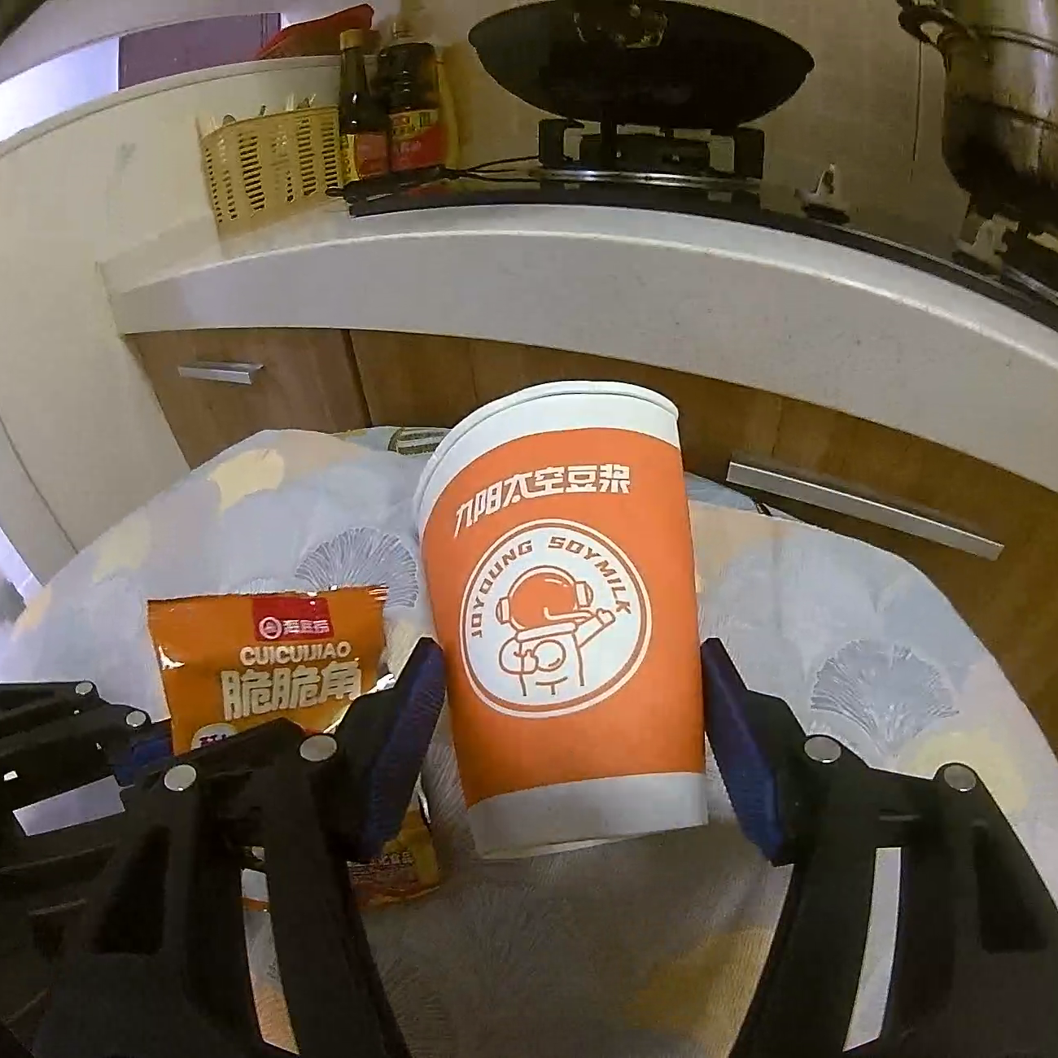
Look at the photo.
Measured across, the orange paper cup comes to 6.2 cm.
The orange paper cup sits 11.5 cm from the camera.
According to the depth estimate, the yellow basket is 38.3 cm from the camera.
